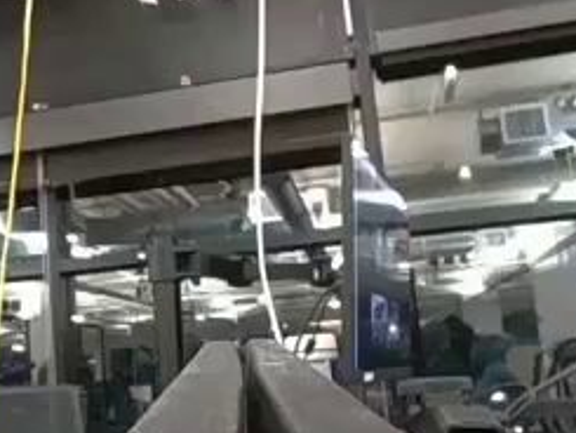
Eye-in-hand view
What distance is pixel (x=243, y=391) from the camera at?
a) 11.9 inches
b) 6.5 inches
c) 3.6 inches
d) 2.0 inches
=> c)
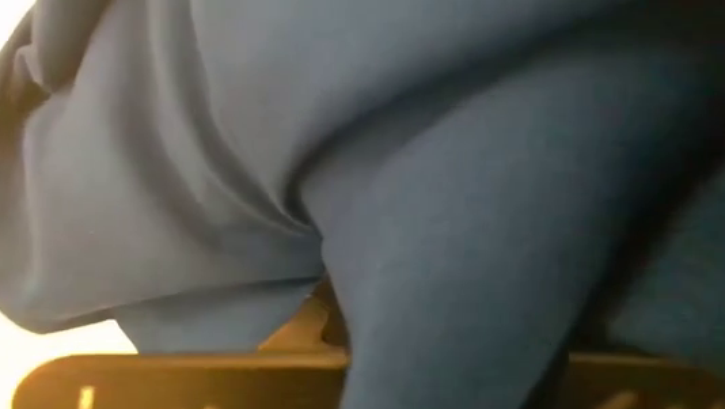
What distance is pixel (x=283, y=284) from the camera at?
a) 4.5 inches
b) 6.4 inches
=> a)
